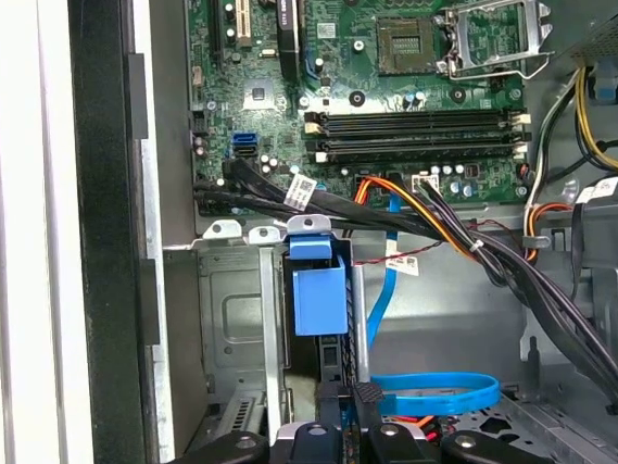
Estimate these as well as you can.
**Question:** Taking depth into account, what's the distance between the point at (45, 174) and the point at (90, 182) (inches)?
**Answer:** 8.4 in

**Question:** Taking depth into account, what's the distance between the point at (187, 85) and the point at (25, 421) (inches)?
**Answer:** 10.9 in

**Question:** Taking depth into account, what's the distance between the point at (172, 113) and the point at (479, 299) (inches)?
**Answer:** 10.1 in

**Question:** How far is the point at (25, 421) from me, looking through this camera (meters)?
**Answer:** 0.324 m

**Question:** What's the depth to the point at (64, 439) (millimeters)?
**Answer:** 324 mm

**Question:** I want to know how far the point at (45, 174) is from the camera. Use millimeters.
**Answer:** 327 mm

